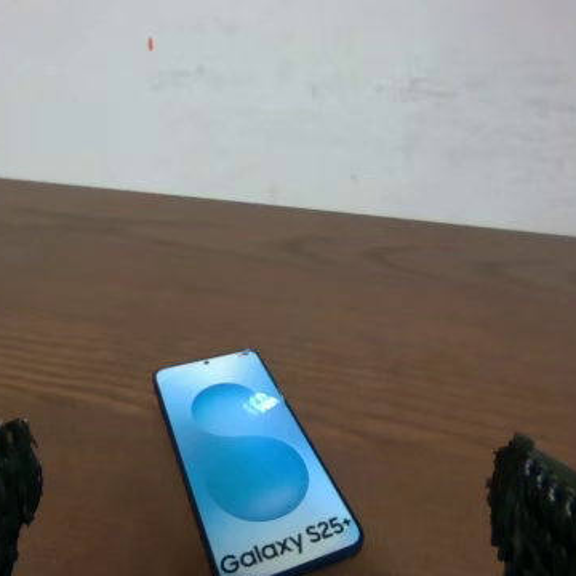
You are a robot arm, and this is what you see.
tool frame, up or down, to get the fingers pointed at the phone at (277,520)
down
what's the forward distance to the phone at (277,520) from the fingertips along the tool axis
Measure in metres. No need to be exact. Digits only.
0.11
